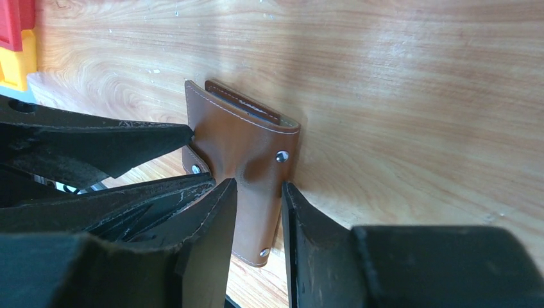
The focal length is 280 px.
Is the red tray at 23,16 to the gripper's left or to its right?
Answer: Pretty sure it's left.
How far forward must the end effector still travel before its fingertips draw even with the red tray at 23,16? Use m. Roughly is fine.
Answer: Still 0.26 meters.
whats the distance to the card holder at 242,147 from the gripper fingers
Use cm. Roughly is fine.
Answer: The card holder at 242,147 is 2 centimeters away.
